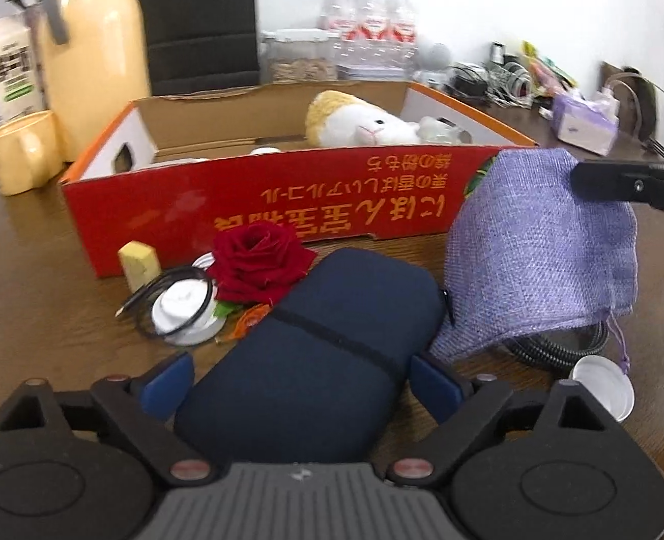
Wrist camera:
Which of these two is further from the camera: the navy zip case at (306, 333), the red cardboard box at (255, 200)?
the red cardboard box
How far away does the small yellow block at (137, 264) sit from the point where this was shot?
18.9 centimetres
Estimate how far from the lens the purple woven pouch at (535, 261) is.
15.3 centimetres
